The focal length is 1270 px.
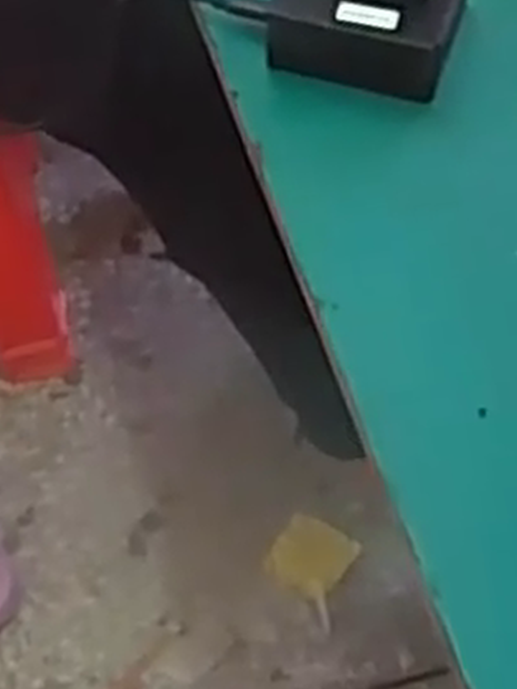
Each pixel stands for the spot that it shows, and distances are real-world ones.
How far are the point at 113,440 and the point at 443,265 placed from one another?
0.870 meters

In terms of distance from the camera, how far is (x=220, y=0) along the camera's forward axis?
1.884ft

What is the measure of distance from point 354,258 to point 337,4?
11.6 cm

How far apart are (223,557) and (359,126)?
2.546 ft

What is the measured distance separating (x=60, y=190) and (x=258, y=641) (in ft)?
2.043

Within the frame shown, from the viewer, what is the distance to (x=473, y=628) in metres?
0.415

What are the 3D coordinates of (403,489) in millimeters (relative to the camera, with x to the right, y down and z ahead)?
(50, 50, 444)

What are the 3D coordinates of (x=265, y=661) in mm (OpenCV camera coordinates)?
(5, 290, 1190)

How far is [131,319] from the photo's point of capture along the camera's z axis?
1.422 meters

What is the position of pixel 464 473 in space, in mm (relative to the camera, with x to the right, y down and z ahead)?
(71, 44, 447)

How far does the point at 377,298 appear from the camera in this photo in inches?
19.46

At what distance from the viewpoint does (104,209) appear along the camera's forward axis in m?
1.513

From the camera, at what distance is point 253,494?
128.1 cm

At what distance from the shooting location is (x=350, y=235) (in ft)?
1.676

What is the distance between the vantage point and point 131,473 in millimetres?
1310

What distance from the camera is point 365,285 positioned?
49.8 cm
